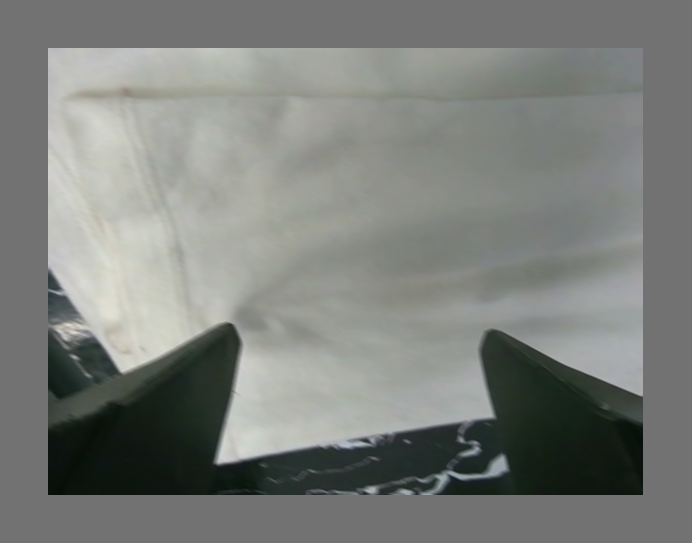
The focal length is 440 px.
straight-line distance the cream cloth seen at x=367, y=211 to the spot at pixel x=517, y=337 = 3.2 in
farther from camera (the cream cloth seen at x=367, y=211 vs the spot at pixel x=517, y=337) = The spot at pixel x=517, y=337
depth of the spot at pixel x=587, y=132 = 5.3 in
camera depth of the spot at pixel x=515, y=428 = 4.4 in
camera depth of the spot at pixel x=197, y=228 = 5.8 in
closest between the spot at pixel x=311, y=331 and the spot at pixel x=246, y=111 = The spot at pixel x=246, y=111
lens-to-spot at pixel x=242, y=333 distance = 6.6 in
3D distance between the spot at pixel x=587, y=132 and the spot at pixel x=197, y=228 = 5.0 in
